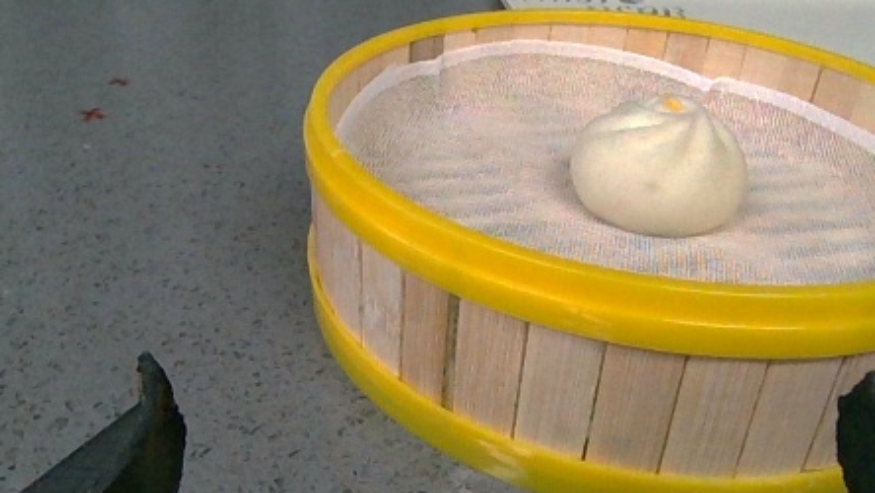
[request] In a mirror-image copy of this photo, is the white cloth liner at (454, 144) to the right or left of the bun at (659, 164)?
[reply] Right
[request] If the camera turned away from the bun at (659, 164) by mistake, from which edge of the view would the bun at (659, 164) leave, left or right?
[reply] Right
